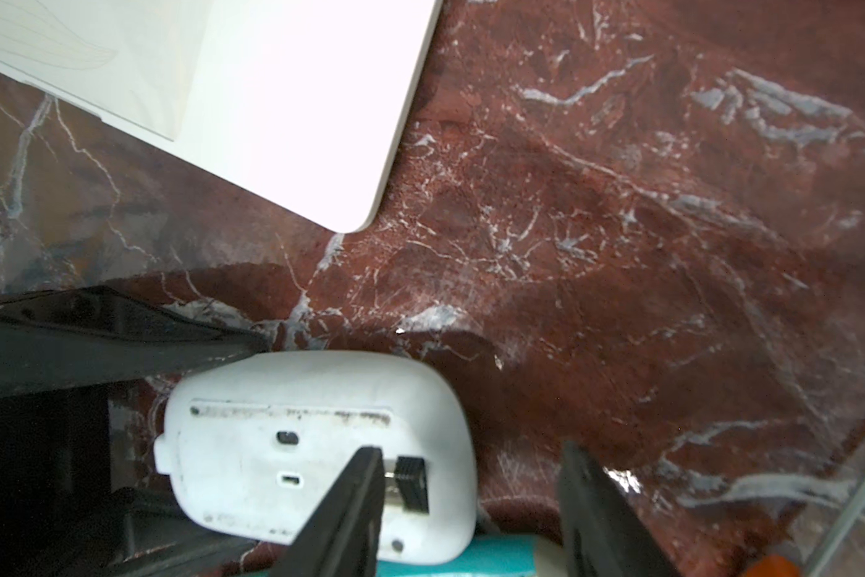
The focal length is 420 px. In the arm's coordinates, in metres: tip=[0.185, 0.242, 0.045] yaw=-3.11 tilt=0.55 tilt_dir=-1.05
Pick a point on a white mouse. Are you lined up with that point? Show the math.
White mouse: at (271, 444)
Going straight down, the gripper lands at: (506, 406)
Gap right in the picture ≈ -0.066 m
Gap up in the picture ≈ -0.008 m
Picture right, in the arm's axes = (cos(yaw), sin(yaw)) = (cos(-3.11), sin(-3.11)) = (-1.000, -0.032)
Picture up, in the arm's axes = (-sin(yaw), cos(yaw)) = (0.032, -1.000)
Move = gap right × picture right + gap up × picture up = -0.066 × (-1.000, -0.032) + (-0.008) × (0.032, -1.000) = (0.066, 0.010) m
Goal = tip + move = (0.185, 0.242) + (0.066, 0.010) = (0.251, 0.252) m
Distance to move = √(0.066² + 0.010²) = 0.067 m
Lined up (within 0.02 m)? 0.067 ≥ 0.02, so no
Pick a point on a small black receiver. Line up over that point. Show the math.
Small black receiver: at (414, 483)
Going straight down, the gripper lands at: (506, 406)
Gap right in the picture ≈ -0.018 m
Gap up in the picture ≈ -0.010 m
Picture right, in the arm's axes = (cos(yaw), sin(yaw)) = (cos(-3.11), sin(-3.11)) = (-1.000, -0.032)
Picture up, in the arm's axes = (-sin(yaw), cos(yaw)) = (0.032, -1.000)
Move = gap right × picture right + gap up × picture up = -0.018 × (-1.000, -0.032) + (-0.010) × (0.032, -1.000) = (0.018, 0.011) m
Goal = tip + move = (0.185, 0.242) + (0.018, 0.011) = (0.203, 0.253) m
Distance to move = √(0.018² + 0.011²) = 0.021 m
Already lined up (within 0.02 m)? 0.021 ≥ 0.02, so no
